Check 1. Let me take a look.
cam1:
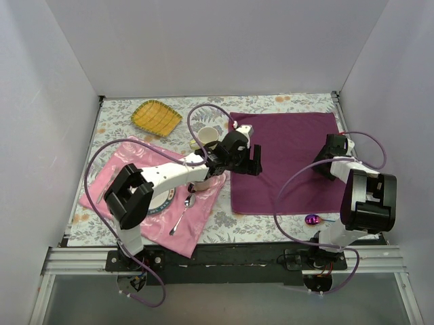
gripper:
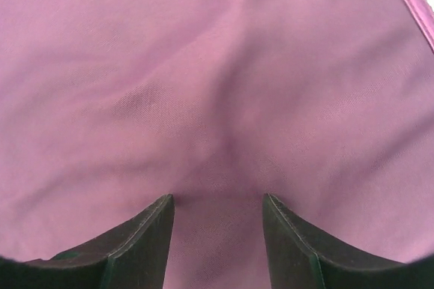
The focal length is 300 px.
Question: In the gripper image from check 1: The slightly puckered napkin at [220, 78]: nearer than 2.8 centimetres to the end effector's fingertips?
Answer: No

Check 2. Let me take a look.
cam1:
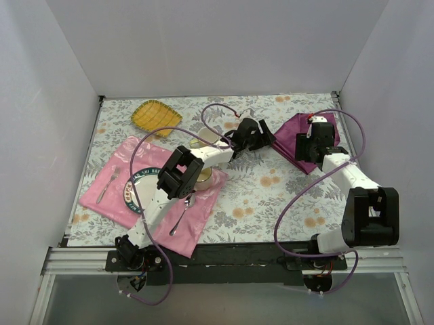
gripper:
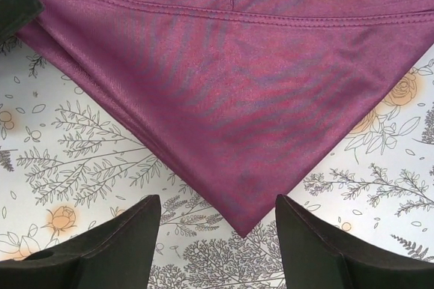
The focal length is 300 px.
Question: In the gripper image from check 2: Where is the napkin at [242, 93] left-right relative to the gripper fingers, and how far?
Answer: Roughly 1.7 centimetres to the right.

